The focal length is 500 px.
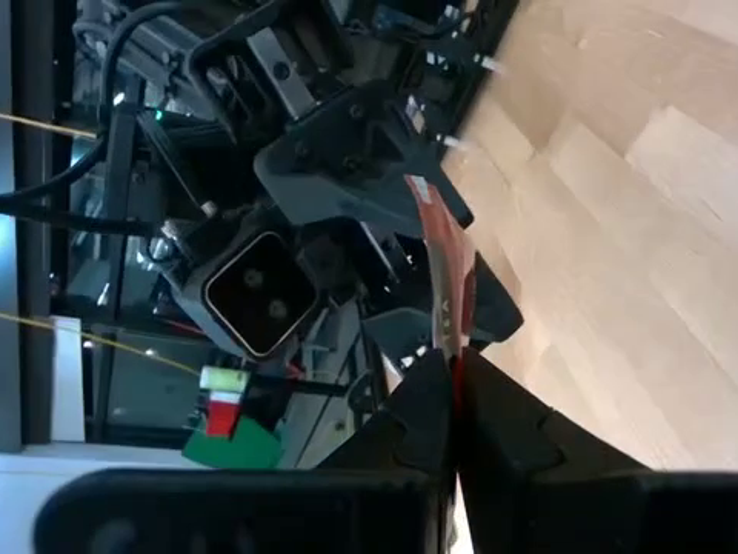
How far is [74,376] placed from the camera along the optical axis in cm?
349.3

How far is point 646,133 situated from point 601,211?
0.209 feet

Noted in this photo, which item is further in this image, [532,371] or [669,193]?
[532,371]

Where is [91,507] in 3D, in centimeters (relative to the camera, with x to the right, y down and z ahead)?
(-1.9, 1.6, 3.6)

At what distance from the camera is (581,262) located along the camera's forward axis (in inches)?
15.12

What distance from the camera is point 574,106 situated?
17.06 inches

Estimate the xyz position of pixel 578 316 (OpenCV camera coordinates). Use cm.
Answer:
(16.3, 3.0, 37.4)

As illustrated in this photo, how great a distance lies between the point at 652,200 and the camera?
32.9 cm

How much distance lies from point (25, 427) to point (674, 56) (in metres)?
4.374

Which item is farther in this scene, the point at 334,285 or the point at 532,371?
the point at 532,371

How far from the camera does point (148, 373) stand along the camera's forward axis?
356.1 centimetres

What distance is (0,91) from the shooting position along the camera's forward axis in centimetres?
253.8

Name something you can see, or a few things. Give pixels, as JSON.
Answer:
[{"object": "sachet", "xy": [440, 285]}]

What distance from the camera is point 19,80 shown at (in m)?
2.533

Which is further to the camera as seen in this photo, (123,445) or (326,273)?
(123,445)

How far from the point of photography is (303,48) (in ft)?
0.613

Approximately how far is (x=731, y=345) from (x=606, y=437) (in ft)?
0.350

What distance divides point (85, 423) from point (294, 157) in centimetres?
420.2
